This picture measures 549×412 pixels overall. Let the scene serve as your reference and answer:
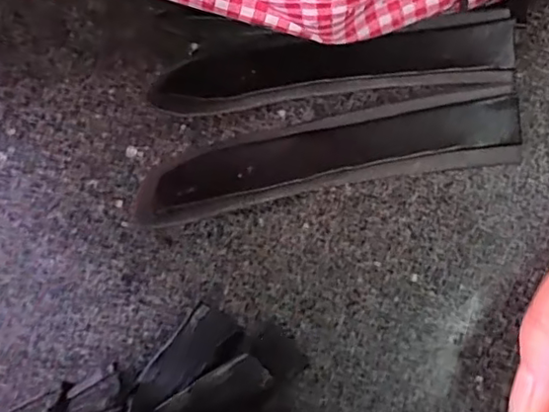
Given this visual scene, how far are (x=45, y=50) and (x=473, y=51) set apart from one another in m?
0.202

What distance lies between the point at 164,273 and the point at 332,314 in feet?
0.239

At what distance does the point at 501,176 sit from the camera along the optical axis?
0.253 metres

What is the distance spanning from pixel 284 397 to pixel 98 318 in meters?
0.084

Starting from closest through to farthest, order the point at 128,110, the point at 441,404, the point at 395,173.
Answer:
1. the point at 441,404
2. the point at 395,173
3. the point at 128,110

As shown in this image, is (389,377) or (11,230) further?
(11,230)

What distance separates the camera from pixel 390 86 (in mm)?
272

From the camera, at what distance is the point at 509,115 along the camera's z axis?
249mm

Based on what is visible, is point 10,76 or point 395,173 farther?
point 10,76

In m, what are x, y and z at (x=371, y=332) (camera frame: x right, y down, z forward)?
(0.041, 0.051, 0.246)

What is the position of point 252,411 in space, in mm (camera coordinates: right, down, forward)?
(-6, 79, 244)

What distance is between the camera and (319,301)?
252 millimetres

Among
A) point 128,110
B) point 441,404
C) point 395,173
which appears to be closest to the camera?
point 441,404

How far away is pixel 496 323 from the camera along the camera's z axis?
9.37 inches

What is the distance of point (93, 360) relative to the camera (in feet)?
0.861

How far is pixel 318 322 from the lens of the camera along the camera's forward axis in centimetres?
25.0

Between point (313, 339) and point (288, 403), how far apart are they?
2.6 cm

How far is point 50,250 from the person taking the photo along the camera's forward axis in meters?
0.279

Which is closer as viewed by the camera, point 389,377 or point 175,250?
point 389,377

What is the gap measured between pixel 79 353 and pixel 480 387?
0.161 metres

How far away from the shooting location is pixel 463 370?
0.236m

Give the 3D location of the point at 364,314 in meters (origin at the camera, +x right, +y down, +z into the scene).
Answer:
(0.038, 0.044, 0.248)

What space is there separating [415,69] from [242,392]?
0.517 ft
